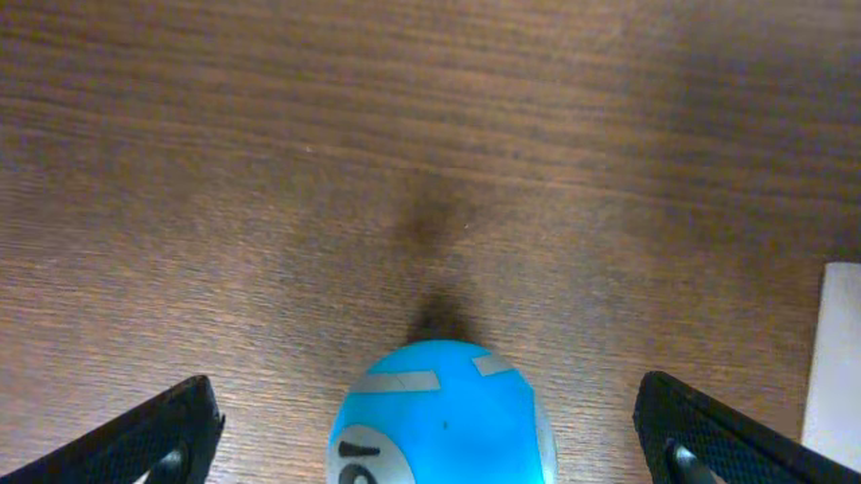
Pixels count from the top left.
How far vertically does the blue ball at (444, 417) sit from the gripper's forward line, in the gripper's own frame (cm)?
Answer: down 0.6 cm
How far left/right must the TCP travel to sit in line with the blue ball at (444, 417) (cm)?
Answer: right 0.4 cm
